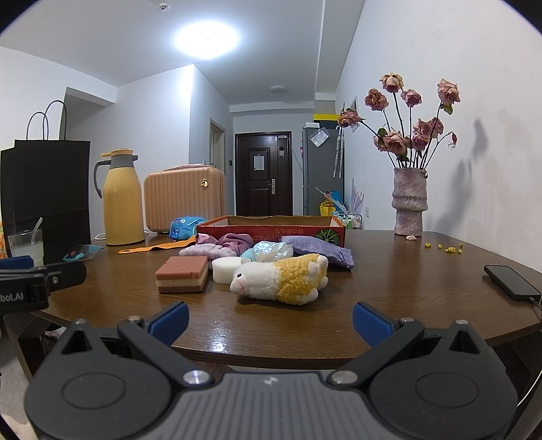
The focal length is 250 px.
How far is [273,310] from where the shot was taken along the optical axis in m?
0.30

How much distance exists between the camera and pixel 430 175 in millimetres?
941

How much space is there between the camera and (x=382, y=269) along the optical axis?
446 mm

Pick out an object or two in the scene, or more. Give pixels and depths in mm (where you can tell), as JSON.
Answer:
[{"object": "round wooden table", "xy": [390, 288], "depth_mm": 357}, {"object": "lilac fluffy cloth", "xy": [200, 251], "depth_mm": 446}, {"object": "layered pink-and-brown sponge", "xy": [183, 273], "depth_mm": 346}, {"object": "purple woven pillow", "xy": [320, 250]}, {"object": "black phone", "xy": [512, 283]}, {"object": "red cardboard box", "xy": [271, 230], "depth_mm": 528}]

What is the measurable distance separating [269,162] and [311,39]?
2954 mm

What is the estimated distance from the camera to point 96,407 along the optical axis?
36mm

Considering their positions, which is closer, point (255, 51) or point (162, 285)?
point (162, 285)

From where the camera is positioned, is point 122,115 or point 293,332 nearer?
point 293,332

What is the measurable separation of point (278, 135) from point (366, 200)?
338.3cm

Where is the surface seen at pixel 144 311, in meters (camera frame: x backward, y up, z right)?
(-0.286, -0.086, -0.164)

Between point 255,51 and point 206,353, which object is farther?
point 255,51

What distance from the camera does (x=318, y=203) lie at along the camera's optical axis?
3.33 m

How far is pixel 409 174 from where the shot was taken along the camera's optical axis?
73.7 centimetres

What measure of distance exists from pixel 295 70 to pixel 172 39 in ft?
6.15

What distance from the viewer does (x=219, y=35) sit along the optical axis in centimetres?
205.2

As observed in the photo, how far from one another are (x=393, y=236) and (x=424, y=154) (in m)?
0.31

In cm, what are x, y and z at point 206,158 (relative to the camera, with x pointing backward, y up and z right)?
(-360.6, 130.9, -99.7)

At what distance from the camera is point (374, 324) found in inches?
4.23
